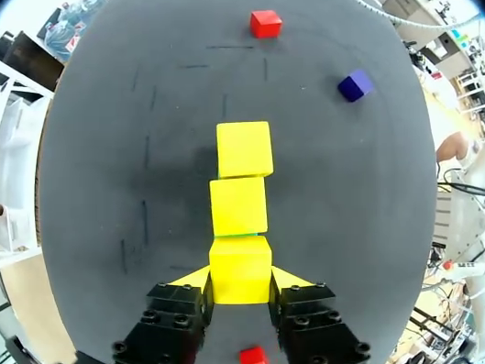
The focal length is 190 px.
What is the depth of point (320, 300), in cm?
6.3
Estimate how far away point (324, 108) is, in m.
0.20
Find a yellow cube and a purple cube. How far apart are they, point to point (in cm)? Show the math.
Yellow cube: pixel (240, 270), depth ≈ 9.3 cm
Purple cube: pixel (354, 84), depth ≈ 17.5 cm
Difference across the image ≈ 22.0 cm
Depth difference = 17.5 - 9.3 = 8.2 cm
Total distance = √(difference across the image² + depth difference²) = √(22.0² + 8.2²) = 23.5 cm
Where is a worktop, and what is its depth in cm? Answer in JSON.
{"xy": [122, 156], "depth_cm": 18.7}
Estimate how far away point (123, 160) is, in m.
0.19
